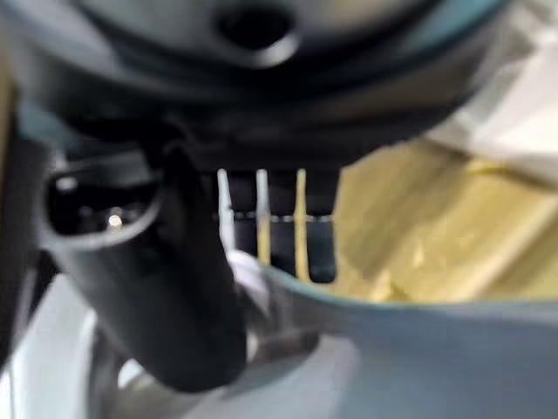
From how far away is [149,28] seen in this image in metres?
0.040

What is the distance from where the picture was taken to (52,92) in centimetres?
4.8

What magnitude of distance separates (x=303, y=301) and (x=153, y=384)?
2.56 inches

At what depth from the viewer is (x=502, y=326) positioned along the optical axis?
0.080 m

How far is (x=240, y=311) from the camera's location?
87mm

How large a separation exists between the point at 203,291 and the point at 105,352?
5.4 centimetres

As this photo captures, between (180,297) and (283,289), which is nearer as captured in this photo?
(180,297)

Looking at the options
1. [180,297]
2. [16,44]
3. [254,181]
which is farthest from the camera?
[254,181]

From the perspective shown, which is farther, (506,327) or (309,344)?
(309,344)

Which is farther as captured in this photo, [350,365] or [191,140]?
[350,365]

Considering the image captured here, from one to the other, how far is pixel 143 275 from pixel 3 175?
4.00 inches

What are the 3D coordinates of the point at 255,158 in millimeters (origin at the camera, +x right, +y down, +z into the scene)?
(-6, -16, 68)

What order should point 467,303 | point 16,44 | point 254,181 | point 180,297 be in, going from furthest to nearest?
point 254,181
point 467,303
point 180,297
point 16,44

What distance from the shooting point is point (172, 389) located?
86 millimetres

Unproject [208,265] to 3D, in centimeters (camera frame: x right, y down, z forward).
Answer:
(-1.9, 1.3, 7.1)

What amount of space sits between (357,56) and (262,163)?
0.034 m

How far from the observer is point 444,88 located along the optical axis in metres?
0.052

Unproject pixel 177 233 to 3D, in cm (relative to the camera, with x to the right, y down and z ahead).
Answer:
(-2.4, 0.4, 6.1)

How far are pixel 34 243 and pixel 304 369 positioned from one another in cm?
14.7

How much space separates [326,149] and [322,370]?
0.260ft

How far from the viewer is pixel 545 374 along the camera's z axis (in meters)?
0.070

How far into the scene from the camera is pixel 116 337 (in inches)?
2.73

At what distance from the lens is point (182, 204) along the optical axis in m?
0.062
